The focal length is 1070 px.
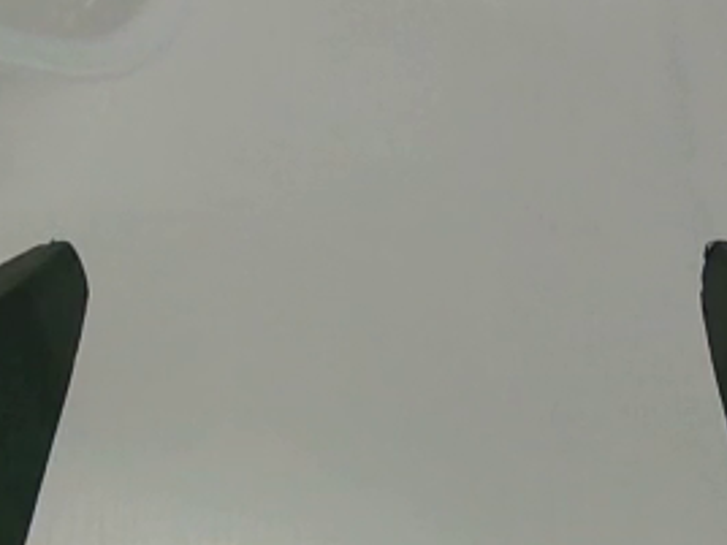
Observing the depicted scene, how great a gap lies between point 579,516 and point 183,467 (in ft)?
0.548

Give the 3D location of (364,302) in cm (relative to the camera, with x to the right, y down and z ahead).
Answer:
(0.1, 1.1, 42.7)

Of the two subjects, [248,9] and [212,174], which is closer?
[212,174]

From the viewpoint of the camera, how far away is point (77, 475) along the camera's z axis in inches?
14.05

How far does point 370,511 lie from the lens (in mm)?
400

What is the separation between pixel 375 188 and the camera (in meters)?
0.447

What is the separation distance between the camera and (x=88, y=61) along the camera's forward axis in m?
0.285

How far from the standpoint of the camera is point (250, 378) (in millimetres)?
395

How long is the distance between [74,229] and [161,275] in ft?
0.114

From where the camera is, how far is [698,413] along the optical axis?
0.489 metres

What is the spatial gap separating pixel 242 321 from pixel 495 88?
17.7cm

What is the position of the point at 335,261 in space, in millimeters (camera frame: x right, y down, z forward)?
(-11, -5, 426)

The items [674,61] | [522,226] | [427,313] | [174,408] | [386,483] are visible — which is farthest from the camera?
[674,61]

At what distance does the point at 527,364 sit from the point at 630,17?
0.219 metres

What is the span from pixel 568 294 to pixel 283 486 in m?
0.162

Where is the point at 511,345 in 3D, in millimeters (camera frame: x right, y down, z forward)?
(62, 30, 453)

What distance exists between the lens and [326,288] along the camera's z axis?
42.1 centimetres

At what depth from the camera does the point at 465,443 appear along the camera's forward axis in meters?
0.428

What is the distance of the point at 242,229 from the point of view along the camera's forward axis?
16.22 inches

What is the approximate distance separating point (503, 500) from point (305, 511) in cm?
8.5

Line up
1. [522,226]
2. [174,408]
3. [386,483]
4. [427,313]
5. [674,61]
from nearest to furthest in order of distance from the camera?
[174,408] → [386,483] → [427,313] → [522,226] → [674,61]

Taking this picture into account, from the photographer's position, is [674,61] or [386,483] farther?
[674,61]

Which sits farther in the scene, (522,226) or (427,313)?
(522,226)
